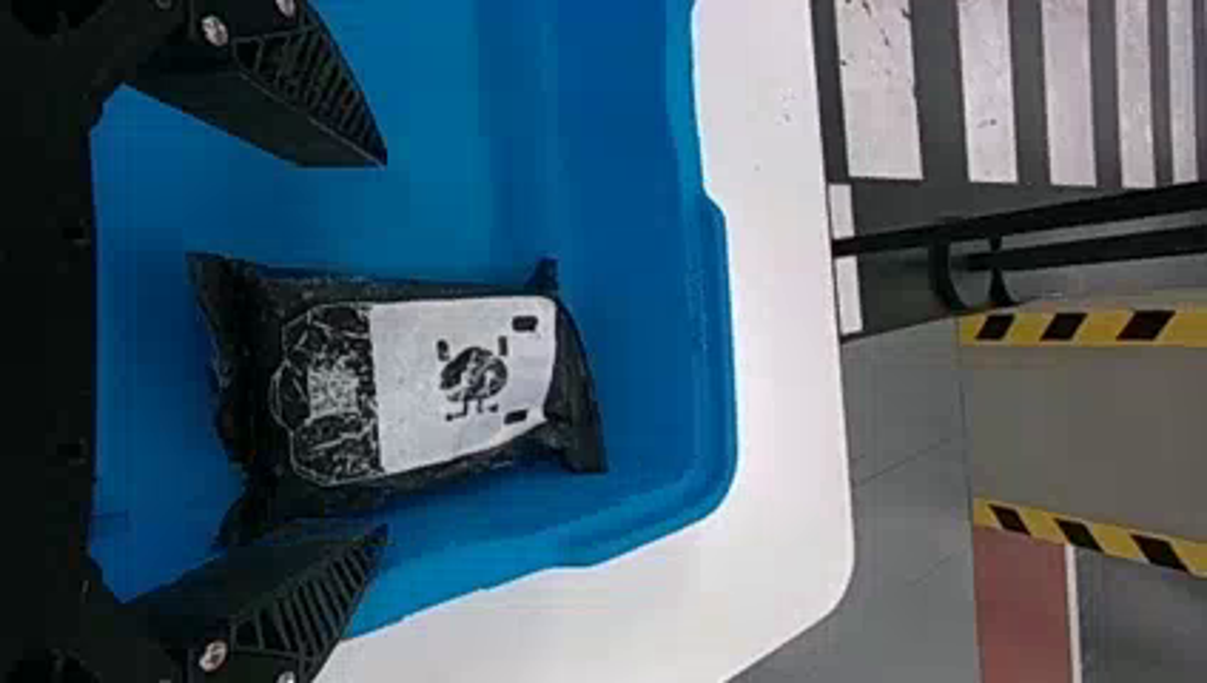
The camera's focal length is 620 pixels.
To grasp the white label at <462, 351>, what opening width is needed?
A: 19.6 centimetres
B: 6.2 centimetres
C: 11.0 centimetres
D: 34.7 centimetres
B: 6.2 centimetres
